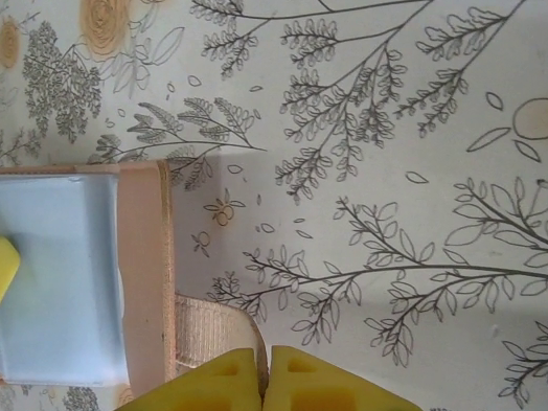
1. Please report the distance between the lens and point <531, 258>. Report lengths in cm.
9.1
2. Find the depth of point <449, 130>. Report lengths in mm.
98
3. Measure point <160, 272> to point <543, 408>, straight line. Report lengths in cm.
11.7
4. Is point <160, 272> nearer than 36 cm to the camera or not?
yes
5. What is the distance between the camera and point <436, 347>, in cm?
10.4
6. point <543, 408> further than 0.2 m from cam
no
